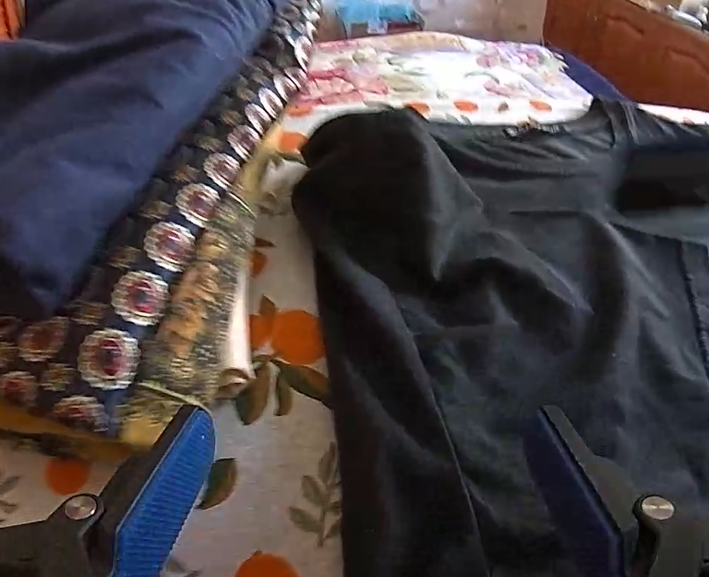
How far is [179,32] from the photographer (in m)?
0.149

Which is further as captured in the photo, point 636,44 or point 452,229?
point 636,44

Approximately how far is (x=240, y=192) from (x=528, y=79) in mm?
1170

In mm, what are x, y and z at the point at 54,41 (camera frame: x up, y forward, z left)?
(106, 147, 130)

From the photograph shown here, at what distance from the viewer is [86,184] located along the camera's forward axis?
11.5 cm

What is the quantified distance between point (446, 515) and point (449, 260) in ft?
0.337

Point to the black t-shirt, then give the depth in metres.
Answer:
(568, 331), 0.173 metres

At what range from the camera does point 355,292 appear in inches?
7.17

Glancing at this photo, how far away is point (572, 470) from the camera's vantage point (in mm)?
81

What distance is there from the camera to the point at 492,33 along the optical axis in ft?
6.059

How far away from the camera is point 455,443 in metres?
0.139

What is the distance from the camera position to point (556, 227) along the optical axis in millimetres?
216

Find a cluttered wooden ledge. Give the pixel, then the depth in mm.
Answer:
(667, 36), 1203 mm

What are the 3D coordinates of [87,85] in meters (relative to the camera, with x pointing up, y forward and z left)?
(0.071, 0.131, 0.094)

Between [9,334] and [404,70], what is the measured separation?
114.3cm

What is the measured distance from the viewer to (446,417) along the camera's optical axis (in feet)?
0.473

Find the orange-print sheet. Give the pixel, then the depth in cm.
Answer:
[274, 571], 12.1 cm

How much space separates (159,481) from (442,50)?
1357 millimetres

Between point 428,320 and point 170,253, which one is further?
point 428,320

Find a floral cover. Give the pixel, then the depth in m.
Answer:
[455,66], 1.111 m

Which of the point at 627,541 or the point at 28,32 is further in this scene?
the point at 28,32
